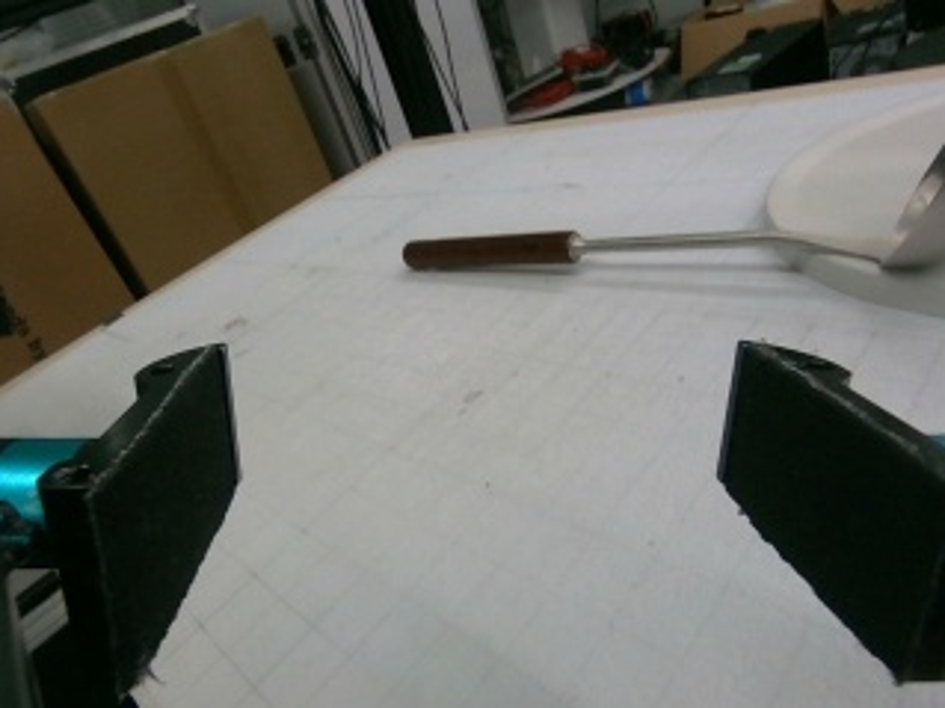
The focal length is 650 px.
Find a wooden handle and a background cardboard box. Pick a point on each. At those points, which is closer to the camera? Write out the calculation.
Wooden handle: pixel (540, 247), depth: about 33.7 cm
Background cardboard box: pixel (179, 137), depth: about 192.3 cm
Comparison: 33.7 < 192.3
Closer to the camera: wooden handle
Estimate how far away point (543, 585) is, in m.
0.184
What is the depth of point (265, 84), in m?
2.054
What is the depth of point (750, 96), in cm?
46.7
